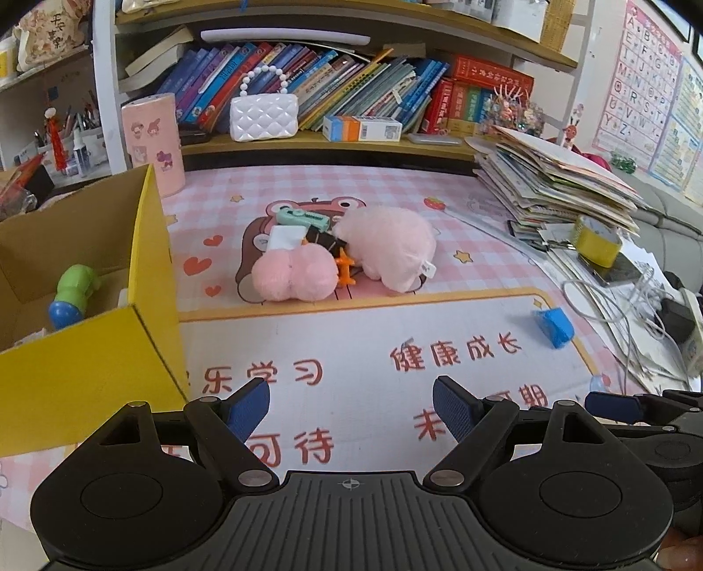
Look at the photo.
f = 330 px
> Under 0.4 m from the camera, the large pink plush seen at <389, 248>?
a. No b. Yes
b
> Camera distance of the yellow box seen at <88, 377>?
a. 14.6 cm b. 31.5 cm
a
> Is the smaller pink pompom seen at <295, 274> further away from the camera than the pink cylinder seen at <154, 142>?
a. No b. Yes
a
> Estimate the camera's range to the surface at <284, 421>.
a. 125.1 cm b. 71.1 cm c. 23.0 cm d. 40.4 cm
c
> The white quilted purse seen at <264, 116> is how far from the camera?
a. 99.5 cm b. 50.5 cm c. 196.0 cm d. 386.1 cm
b
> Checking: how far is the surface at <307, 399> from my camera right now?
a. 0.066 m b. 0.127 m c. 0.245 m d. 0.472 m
c
